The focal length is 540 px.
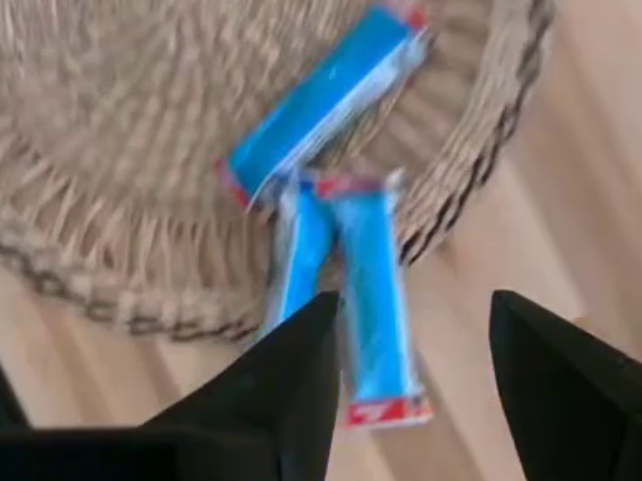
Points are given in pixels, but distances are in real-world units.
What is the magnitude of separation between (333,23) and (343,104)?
0.168 feet

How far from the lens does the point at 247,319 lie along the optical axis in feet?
0.984

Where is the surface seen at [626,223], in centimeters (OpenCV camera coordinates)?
(15.6, -0.8, 26.3)

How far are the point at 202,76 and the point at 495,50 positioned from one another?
0.156 metres

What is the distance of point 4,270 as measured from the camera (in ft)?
1.083

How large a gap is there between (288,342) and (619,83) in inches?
10.00

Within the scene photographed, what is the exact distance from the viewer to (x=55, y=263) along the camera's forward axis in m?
0.321

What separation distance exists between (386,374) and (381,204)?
0.086 m

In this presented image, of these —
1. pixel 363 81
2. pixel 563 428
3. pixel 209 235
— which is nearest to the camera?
pixel 563 428

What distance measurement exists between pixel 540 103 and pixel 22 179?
11.46 inches

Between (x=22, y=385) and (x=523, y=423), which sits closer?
(x=523, y=423)

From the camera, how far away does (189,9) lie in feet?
0.961

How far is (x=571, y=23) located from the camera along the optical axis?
10.25 inches

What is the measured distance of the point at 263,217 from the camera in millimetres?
287

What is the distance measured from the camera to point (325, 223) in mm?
267

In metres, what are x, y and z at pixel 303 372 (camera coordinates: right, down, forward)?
(-0.002, 0.017, 0.072)

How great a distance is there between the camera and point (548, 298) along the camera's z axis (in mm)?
273

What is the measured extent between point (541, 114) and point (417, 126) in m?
0.064

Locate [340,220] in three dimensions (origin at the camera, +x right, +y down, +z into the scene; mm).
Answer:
(10, -10, 265)

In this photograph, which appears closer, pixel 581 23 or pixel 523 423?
pixel 523 423

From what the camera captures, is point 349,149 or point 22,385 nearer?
point 349,149

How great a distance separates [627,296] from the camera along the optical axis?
26.5cm

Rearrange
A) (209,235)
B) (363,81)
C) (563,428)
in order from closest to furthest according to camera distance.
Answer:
(563,428), (363,81), (209,235)
